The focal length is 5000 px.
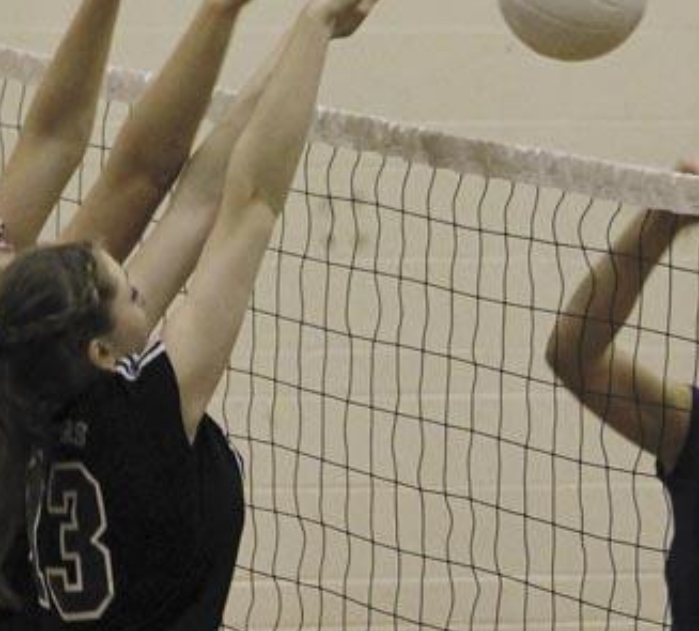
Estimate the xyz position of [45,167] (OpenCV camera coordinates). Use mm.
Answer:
(-506, -246, 8354)

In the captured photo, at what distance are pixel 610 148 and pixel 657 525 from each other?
3.33 ft

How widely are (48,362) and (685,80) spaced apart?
21.1 feet

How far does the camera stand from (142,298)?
7416 millimetres

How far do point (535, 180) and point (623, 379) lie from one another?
417mm

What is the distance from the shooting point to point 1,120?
40.6 ft

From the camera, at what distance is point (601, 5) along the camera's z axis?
26.7ft

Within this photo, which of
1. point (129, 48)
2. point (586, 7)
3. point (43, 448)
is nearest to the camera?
point (43, 448)

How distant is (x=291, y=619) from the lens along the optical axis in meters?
12.8

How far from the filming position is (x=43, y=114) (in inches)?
328

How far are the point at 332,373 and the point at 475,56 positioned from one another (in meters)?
0.89

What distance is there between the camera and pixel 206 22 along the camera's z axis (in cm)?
762

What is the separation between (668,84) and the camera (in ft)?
42.3

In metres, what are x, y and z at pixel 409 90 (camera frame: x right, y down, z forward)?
(0.15, -0.57, 12.71)

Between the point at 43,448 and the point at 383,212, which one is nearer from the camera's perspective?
the point at 43,448

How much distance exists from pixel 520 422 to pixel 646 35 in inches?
41.3

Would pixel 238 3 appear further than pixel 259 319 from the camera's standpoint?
No

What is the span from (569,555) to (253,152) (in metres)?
5.99

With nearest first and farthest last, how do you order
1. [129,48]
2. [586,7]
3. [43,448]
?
[43,448] < [586,7] < [129,48]

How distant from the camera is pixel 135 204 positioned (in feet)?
25.9

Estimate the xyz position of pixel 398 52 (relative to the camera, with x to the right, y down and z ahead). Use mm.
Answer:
(125, -667, 12693)

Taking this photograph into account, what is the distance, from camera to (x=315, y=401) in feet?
42.0

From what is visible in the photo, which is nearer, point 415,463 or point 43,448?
point 43,448
